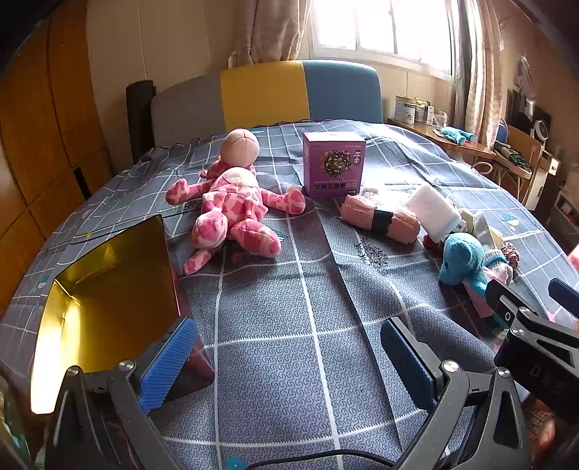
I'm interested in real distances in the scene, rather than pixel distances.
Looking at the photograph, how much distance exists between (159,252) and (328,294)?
275 mm

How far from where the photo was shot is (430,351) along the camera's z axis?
70mm

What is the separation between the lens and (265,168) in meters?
0.572

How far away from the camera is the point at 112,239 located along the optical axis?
0.293m

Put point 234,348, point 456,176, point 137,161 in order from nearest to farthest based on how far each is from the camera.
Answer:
point 234,348 < point 456,176 < point 137,161

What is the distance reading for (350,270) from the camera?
253mm

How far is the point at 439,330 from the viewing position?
0.583 feet

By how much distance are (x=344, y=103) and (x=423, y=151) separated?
49.8 centimetres

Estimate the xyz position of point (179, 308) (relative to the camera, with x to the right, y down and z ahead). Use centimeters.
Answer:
(-9.9, 5.2, 18.3)

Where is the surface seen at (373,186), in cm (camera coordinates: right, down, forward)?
(15.6, -11.8, 36.8)

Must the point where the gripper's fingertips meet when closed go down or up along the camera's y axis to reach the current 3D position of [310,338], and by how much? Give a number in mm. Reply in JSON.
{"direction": "down", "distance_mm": 52}

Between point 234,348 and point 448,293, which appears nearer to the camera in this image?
point 234,348

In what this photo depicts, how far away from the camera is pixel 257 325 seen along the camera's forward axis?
221 millimetres

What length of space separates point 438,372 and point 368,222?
0.285 m

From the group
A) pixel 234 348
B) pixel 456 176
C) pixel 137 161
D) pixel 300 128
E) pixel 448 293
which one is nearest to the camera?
pixel 234 348

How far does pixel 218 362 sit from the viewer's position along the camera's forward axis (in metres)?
0.194

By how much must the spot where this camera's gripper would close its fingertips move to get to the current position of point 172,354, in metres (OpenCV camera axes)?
(-0.050, 0.010, -0.051)

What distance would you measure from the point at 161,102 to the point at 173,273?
1.034m

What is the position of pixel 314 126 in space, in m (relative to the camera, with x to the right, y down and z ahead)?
(0.103, -0.484, 0.758)

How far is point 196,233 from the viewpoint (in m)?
0.226

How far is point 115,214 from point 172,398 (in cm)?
53.7

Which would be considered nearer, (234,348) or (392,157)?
(234,348)

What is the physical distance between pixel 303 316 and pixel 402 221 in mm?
201

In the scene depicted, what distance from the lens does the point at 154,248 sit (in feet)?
1.090

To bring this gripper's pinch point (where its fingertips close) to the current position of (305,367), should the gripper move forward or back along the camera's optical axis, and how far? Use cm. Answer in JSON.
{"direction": "forward", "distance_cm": 5.4}

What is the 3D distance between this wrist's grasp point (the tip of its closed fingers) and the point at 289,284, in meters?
0.133

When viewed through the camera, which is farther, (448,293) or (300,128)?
(300,128)
